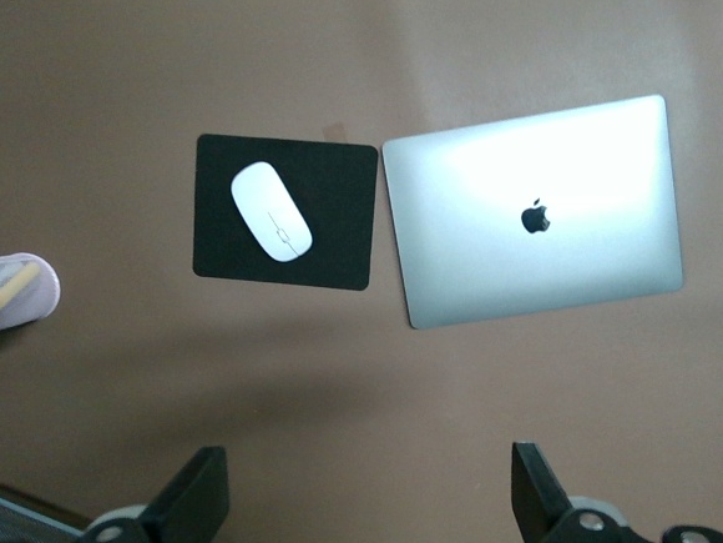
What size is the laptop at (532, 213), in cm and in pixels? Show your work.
Physical span ≈ 30.2 cm
Endpoints: (396, 236), (673, 191)
Apparent span = √((673 - 396)² + (236 - 191)²) = 281 px
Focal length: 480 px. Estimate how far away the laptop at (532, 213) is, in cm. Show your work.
Depth = focal length · physical span / apparent span = 480 · 30.2 / 281 = 51.6 cm
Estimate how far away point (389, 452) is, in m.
0.570
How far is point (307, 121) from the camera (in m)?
0.531
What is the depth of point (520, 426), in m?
0.558
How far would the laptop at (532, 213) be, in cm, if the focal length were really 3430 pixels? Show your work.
Depth = focal length · physical span / apparent span = 3430 · 30.2 / 281 = 368.6 cm
